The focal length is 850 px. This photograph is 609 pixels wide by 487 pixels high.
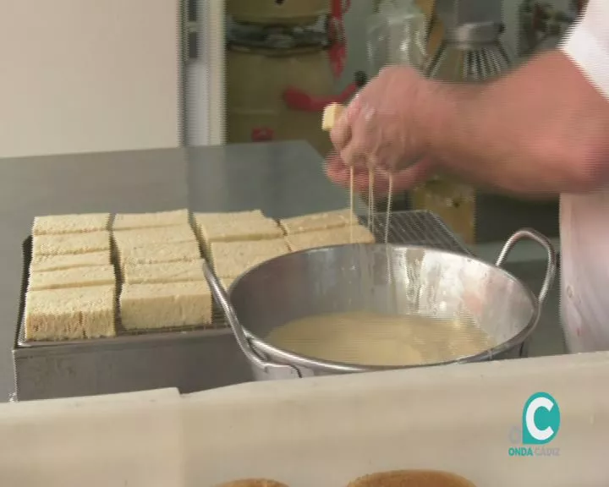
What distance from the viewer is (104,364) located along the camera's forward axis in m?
0.76

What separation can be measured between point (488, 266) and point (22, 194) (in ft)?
2.65

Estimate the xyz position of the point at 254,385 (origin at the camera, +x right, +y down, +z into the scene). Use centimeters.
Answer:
(-3, 8, 51)

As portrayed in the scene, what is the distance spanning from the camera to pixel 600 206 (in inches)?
29.3

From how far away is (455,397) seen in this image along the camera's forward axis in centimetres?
51

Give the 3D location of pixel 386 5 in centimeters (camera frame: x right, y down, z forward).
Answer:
(19, -56, 202)

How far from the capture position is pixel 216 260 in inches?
37.0

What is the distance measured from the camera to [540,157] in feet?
2.09

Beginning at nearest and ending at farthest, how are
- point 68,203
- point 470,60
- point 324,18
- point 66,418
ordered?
point 66,418, point 68,203, point 470,60, point 324,18

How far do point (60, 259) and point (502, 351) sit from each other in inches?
21.5

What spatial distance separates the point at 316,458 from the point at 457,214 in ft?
4.80

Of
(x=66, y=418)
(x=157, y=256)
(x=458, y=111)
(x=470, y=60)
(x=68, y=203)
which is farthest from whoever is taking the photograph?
(x=470, y=60)

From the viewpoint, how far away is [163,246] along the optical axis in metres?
0.98

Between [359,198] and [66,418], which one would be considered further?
[359,198]

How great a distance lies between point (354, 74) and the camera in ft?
6.93

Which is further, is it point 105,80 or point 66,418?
point 105,80

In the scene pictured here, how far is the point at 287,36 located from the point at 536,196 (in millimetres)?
1318

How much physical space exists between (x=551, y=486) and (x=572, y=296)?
0.31 metres

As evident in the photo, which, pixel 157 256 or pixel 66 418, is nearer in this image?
pixel 66 418

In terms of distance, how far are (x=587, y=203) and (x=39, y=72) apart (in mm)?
1383

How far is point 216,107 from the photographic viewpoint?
6.24ft

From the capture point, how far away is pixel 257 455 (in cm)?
50

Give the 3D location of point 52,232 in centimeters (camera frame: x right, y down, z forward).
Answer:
(-30, -1, 102)
